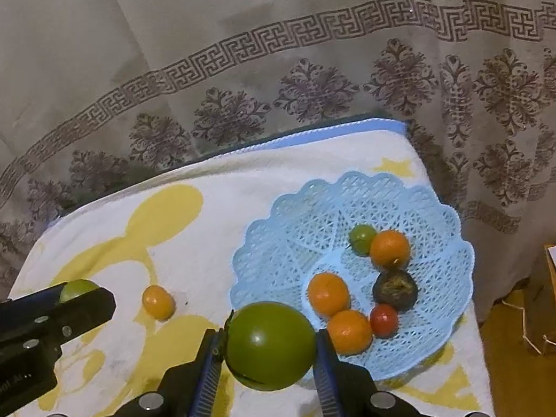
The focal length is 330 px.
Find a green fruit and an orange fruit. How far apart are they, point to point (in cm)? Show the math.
Green fruit: at (272, 337), depth ≈ 10.5 cm
Orange fruit: at (349, 328), depth ≈ 25.3 cm
Gap in the image plane ≈ 7.2 cm
Depth gap = 25.3 - 10.5 = 14.8 cm
Straight-line distance = √(gap in the image plane² + depth gap²) = √(7.2² + 14.8²) = 16.5 cm
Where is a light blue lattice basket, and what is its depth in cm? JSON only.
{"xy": [301, 241], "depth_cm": 34.6}
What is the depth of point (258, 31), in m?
0.415
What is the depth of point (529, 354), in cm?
71.5
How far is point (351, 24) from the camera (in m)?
0.376
